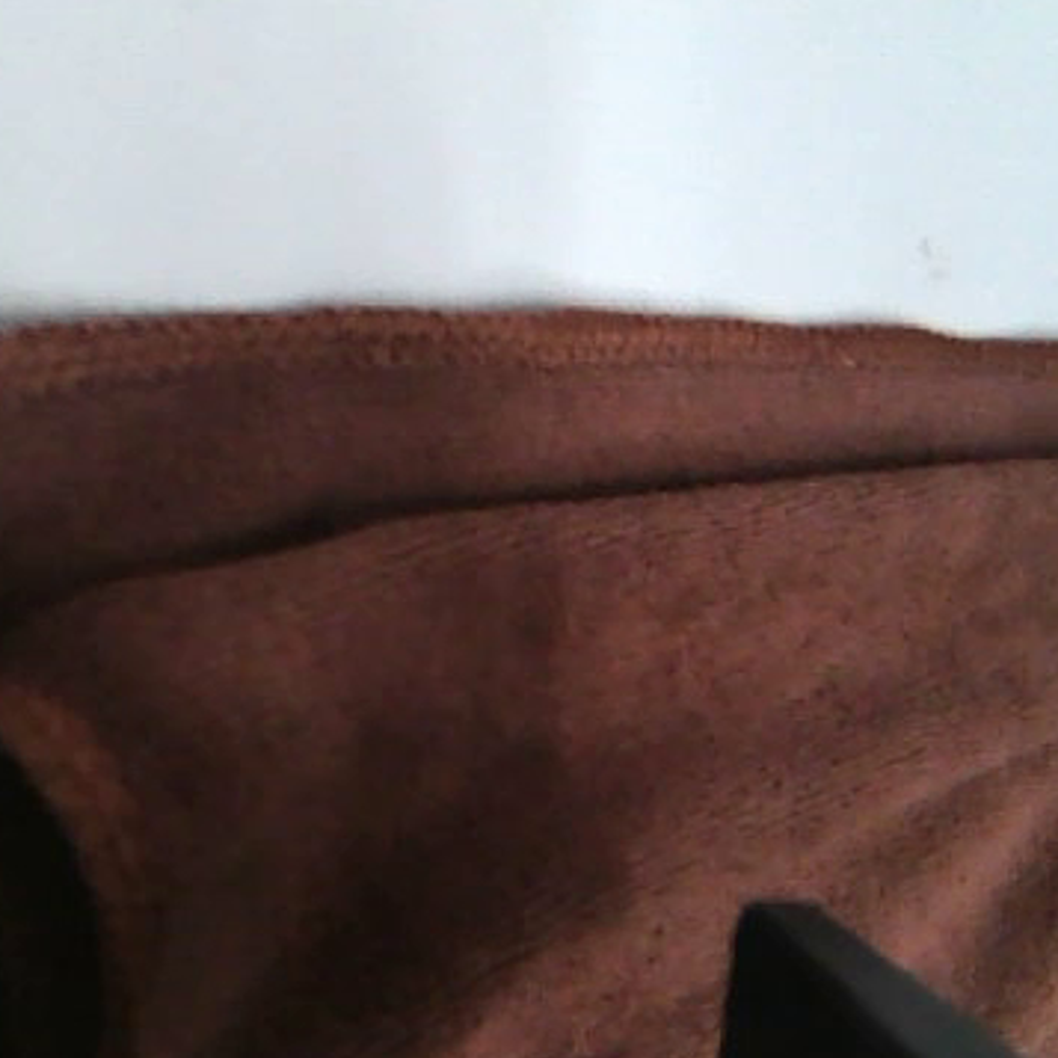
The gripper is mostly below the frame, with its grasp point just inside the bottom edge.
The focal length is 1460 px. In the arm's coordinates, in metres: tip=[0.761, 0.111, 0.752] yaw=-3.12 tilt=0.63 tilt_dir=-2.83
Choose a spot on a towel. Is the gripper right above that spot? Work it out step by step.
Towel: at (576, 668)
Spot straight below the gripper: (256, 970)
Offset right in the image ≈ 0.044 m
Offset up in the image ≈ 0.021 m
Image right, in the arm's axes = (cos(yaw), sin(yaw)) = (cos(-3.12), sin(-3.12)) = (-1.000, -0.022)
Image up, in the arm's axes = (-sin(yaw), cos(yaw)) = (0.022, -1.000)
Move = offset right × image right + offset up × image up = 0.044 × (-1.000, -0.022) + 0.021 × (0.022, -1.000) = (-0.044, -0.022) m
New position = tip + move = (0.761, 0.111) + (-0.044, -0.022) = (0.717, 0.089) m
Length of the move = √((-0.044)² + (-0.022)²) = 0.049 m
Lined up (within 0.02 m)? 0.049 ≥ 0.02, so no
